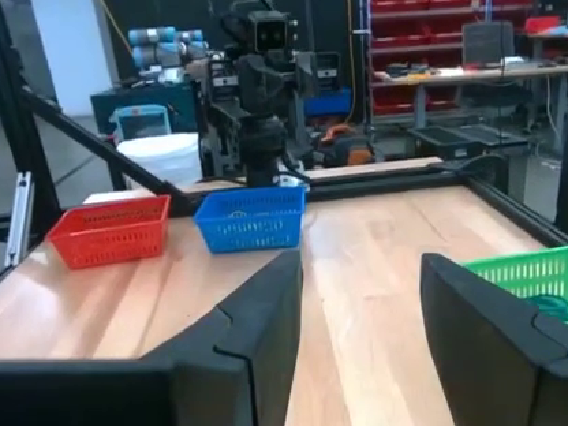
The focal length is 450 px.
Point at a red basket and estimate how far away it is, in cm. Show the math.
Position in the image: (108, 231)
Edge pixels: (47, 241), (167, 225)
Size in the image = √((167 − 47)² + (241 − 225)²) = 121 px
True size ≈ 15.3 cm
Depth = focal length × true size / size in the image = 450 × 15.3 / 121 = 56.9 cm
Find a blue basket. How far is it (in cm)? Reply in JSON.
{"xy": [251, 219], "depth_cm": 59.3}
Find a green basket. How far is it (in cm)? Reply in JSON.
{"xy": [567, 292], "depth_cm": 45.1}
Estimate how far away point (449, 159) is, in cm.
227.2
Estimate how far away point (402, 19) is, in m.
3.873
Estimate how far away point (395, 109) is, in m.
3.842
